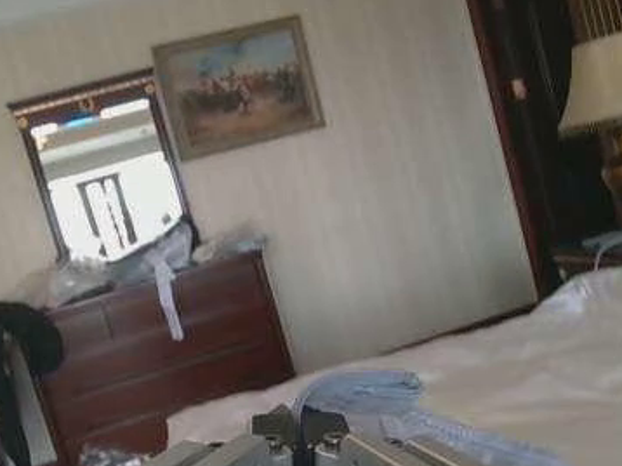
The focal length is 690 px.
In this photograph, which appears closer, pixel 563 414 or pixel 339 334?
pixel 563 414

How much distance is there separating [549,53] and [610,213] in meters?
0.947

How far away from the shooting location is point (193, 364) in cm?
314.2

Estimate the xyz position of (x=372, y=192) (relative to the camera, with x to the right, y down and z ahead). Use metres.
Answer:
(0.336, -0.224, 3.884)

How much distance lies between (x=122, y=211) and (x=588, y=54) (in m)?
2.238

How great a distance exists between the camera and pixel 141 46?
3575 millimetres

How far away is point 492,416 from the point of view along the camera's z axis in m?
1.245

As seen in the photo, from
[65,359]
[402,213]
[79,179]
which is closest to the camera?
[65,359]

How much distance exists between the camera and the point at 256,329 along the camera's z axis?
126.75 inches

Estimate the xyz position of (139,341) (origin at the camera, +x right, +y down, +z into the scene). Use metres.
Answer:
(-0.790, 0.501, 3.081)

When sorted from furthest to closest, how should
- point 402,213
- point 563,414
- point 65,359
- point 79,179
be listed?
1. point 402,213
2. point 79,179
3. point 65,359
4. point 563,414

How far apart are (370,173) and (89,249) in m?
1.587

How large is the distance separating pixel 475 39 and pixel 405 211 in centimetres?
105.0

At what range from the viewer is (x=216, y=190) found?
366.4 cm

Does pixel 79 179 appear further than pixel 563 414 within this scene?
Yes

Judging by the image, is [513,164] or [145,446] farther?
[513,164]

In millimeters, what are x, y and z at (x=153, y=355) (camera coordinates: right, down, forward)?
(-729, 567, 3096)

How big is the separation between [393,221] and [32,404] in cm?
213.4

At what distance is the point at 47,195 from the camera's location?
339.3 cm

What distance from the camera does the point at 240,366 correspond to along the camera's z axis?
3.196m

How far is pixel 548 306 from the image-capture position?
77.46 inches

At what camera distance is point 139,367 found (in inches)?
121.27

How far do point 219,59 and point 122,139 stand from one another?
2.211ft
